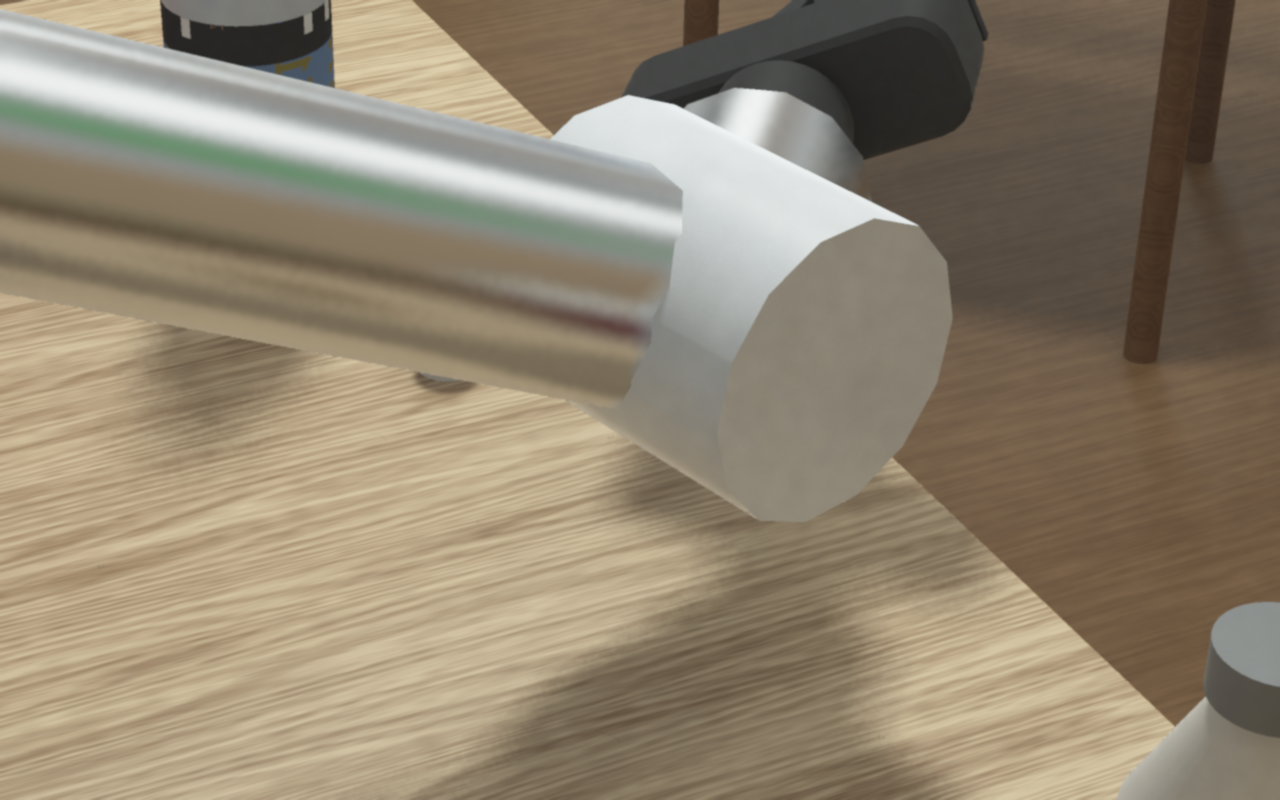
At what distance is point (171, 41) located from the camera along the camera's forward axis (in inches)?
37.43

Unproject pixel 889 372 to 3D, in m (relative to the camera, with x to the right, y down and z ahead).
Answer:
(0.069, -0.008, 0.751)

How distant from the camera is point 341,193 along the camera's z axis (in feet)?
2.226

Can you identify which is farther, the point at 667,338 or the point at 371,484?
the point at 371,484

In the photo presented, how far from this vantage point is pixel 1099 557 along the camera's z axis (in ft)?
6.438

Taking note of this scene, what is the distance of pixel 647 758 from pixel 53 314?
1.086 feet

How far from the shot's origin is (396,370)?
0.963 metres

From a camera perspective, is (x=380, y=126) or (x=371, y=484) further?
(x=371, y=484)

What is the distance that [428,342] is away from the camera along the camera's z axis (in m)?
0.704

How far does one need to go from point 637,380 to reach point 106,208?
154 mm

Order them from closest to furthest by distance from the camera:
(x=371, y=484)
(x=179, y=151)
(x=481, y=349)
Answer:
1. (x=179, y=151)
2. (x=481, y=349)
3. (x=371, y=484)

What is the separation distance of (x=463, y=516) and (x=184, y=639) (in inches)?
4.20

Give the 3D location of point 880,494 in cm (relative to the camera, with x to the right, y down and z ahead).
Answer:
(8.0, 3.1, 90.1)

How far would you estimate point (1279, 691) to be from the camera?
0.553 metres

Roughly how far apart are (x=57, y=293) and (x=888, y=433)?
0.236 meters

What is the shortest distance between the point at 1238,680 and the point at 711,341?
197mm

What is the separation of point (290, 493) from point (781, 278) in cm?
25.4

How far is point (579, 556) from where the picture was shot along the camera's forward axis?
2.846 ft

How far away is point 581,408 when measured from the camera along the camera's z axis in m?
0.779

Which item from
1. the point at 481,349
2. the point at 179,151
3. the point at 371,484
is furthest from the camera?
the point at 371,484

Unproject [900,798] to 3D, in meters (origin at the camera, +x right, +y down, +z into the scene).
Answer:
(0.074, 0.113, 0.769)

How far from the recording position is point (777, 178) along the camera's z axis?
73.6 cm
